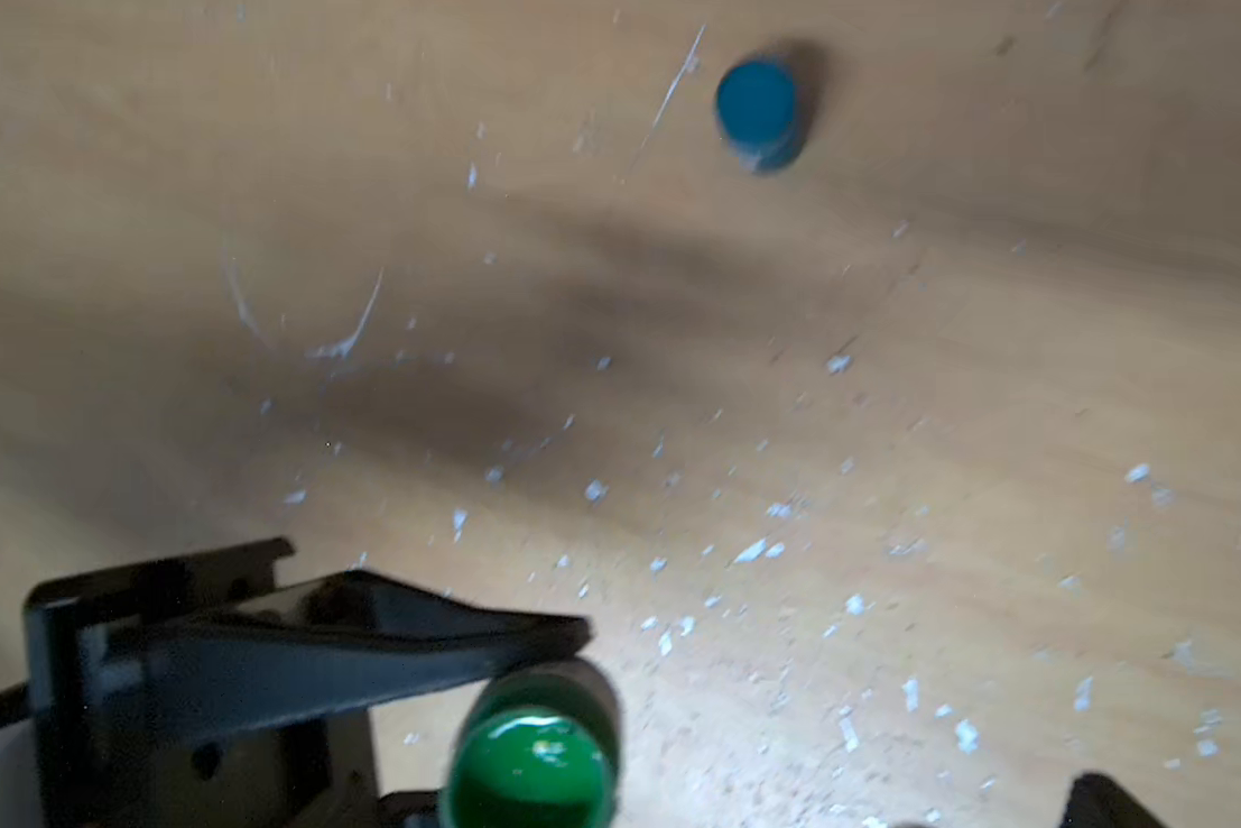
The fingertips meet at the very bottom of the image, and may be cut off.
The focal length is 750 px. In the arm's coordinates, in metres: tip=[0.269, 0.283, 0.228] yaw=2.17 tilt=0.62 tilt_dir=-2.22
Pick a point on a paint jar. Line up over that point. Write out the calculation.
Paint jar: pixel (531, 780)
Where the gripper would land: (820, 594)
Error right in the image ≈ -0.040 m
Error up in the image ≈ -0.010 m
Image right, in the arm's axes = (cos(yaw), sin(yaw)) = (cos(2.17), sin(2.17)) = (-0.564, 0.826)
Image up, in the arm's axes = (-sin(yaw), cos(yaw)) = (-0.826, -0.564)
Move = error right · image right + error up · image up = -0.040 · (-0.564, 0.826) + (-0.010) · (-0.826, -0.564) = (0.031, -0.027) m
Target = tip + move = (0.269, 0.283) + (0.031, -0.027) = (0.300, 0.256) m
Distance to move = √(0.031² + (-0.027)²) = 0.041 m
Lined up before the move (within 0.02 m)? 0.041 ≥ 0.02, so no
